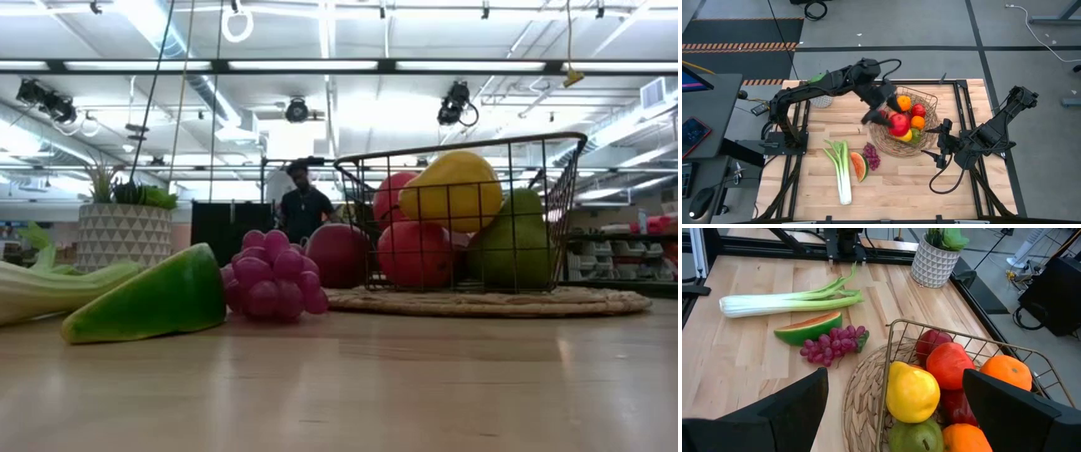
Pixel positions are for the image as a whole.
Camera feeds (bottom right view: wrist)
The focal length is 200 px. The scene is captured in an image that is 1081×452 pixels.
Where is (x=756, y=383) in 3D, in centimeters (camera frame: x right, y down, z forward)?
(-21.4, 7.4, 35.0)

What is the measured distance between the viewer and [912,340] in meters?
0.49

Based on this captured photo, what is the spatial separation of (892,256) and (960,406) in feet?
1.89

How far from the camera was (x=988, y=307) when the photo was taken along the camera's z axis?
85.57 inches

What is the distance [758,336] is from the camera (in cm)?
41.1

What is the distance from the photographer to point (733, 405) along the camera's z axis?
32.0 centimetres

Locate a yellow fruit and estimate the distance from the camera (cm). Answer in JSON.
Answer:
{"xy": [912, 391], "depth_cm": 25.4}

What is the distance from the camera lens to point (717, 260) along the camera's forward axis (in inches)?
21.23

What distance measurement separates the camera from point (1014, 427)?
7.3 centimetres

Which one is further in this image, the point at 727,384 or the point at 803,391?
the point at 727,384

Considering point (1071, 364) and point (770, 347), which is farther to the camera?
point (1071, 364)

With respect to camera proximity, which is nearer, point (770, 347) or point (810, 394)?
point (810, 394)

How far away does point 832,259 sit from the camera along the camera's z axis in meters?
0.62

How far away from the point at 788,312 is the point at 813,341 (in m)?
0.13

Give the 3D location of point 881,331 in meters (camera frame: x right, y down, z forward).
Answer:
(0.003, -0.023, 0.494)

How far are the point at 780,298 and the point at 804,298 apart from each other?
0.05 m

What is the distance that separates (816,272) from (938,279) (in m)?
0.37

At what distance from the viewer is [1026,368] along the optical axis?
313mm
